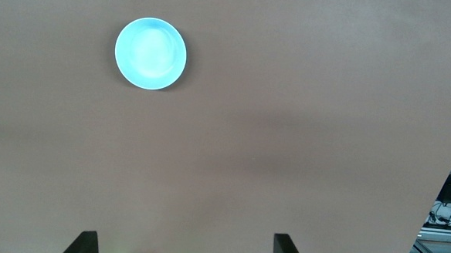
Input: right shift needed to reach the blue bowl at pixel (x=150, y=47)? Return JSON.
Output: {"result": false}
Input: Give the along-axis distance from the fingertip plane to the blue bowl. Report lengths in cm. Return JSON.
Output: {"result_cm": 40.2}
